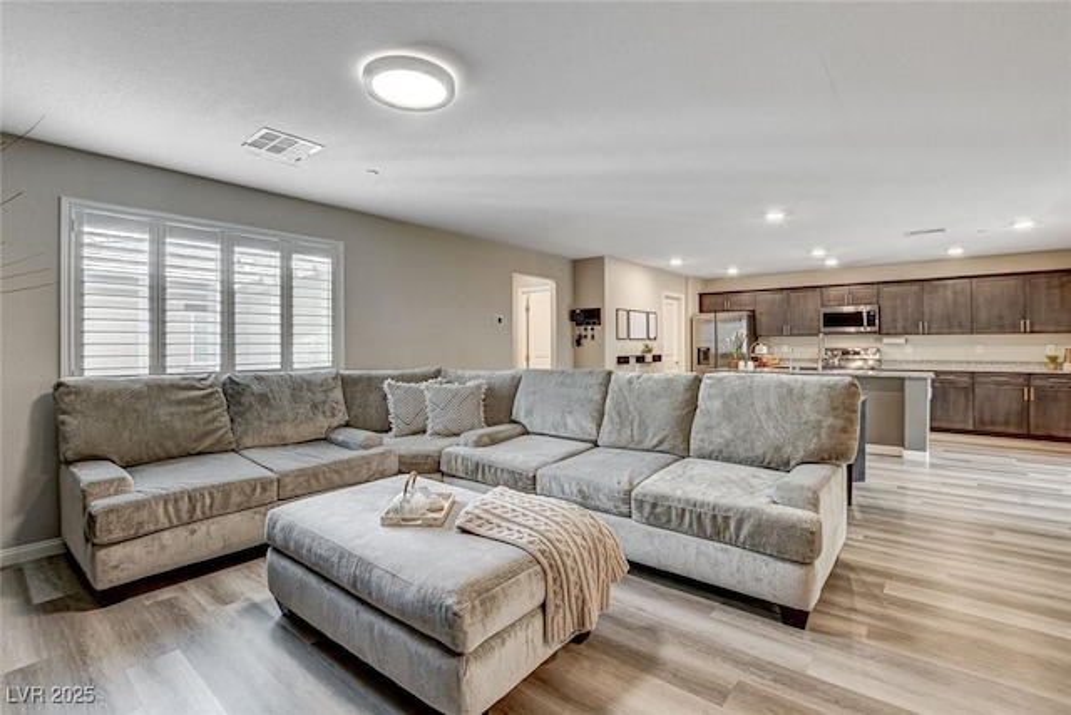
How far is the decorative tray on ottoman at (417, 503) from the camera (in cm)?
198.2
